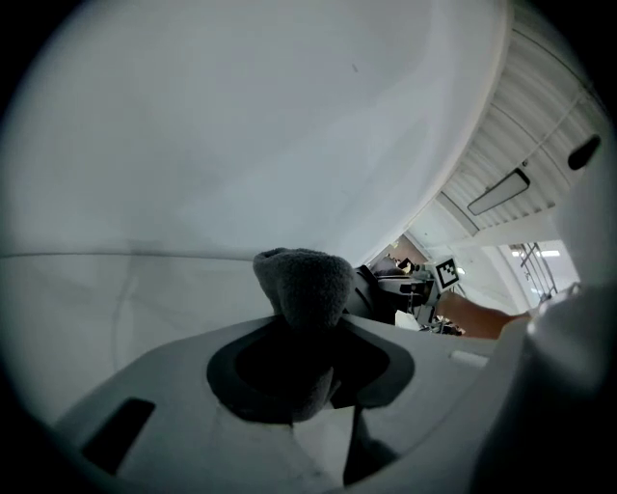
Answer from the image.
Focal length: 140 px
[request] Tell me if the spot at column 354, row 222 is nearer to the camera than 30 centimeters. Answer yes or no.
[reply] no
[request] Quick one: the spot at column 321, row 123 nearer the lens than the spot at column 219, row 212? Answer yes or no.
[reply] yes
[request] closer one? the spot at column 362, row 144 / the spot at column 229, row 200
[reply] the spot at column 229, row 200
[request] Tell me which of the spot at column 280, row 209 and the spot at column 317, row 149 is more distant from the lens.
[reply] the spot at column 280, row 209
